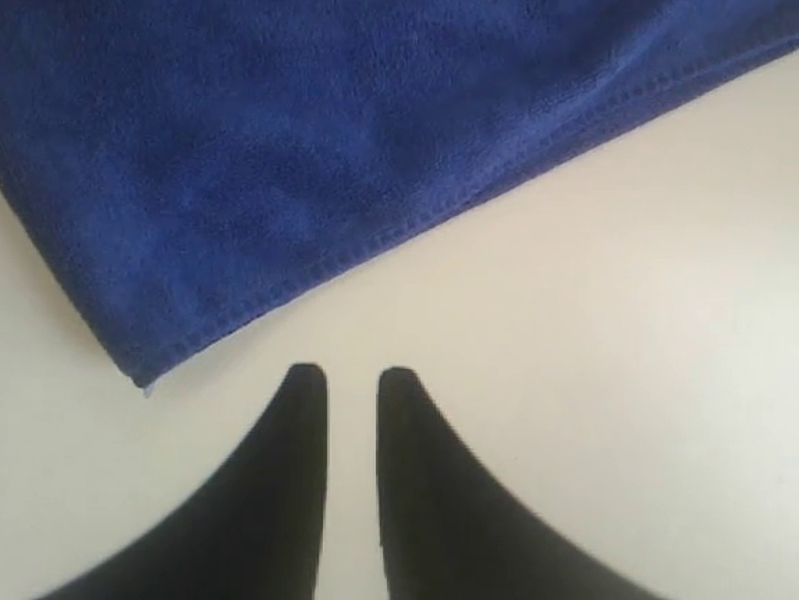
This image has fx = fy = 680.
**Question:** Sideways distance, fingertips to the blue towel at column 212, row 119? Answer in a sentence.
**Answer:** The sideways correction needed to align the end effector with the blue towel at column 212, row 119 is 0.040 meters to the left.

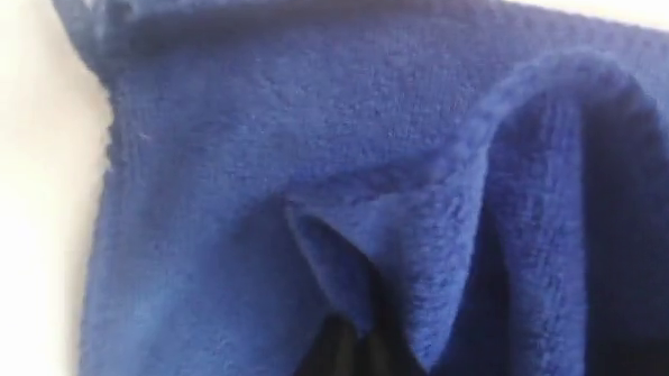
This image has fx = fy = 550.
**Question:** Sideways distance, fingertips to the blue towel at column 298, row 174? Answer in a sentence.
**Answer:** The sideways correction needed to align the end effector with the blue towel at column 298, row 174 is 0.012 meters to the left.

